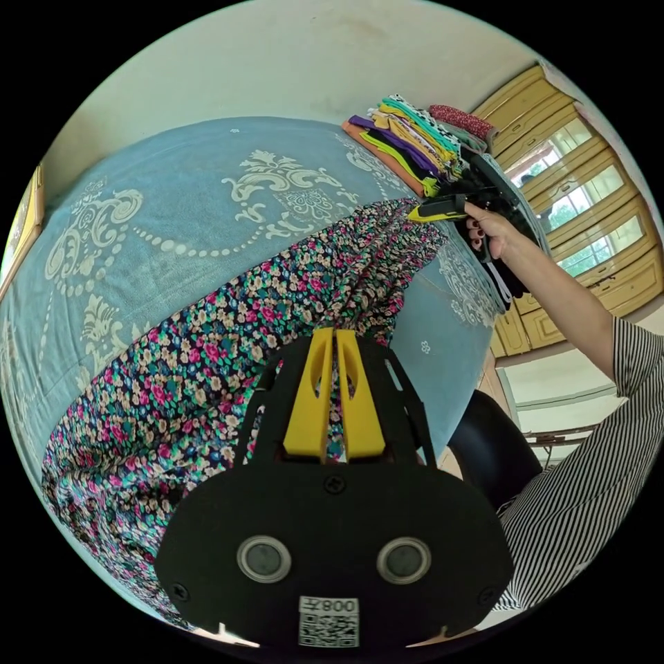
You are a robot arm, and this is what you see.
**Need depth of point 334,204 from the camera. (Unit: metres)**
I'd say 0.352 metres.

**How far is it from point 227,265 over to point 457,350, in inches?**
Roughly 18.1 inches.

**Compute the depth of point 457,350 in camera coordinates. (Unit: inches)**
Its depth is about 15.0 inches.

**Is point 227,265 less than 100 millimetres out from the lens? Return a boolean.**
False

